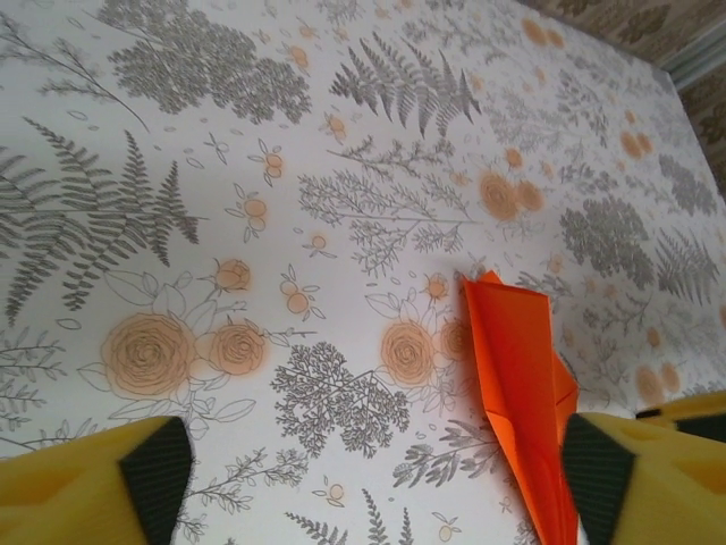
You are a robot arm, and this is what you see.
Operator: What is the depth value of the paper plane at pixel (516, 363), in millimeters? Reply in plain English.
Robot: The paper plane at pixel (516, 363) has a depth from the camera of 280 millimeters.
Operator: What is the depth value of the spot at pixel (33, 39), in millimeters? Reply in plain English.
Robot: The spot at pixel (33, 39) has a depth from the camera of 228 millimeters.
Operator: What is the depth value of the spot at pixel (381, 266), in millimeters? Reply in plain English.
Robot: The spot at pixel (381, 266) has a depth from the camera of 291 millimeters.
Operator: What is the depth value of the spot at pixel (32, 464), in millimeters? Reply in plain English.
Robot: The spot at pixel (32, 464) has a depth from the camera of 70 millimeters.
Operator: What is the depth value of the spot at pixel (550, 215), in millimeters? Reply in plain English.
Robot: The spot at pixel (550, 215) has a depth from the camera of 406 millimeters.
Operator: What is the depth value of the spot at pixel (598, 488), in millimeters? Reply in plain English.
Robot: The spot at pixel (598, 488) has a depth from the camera of 80 millimeters.
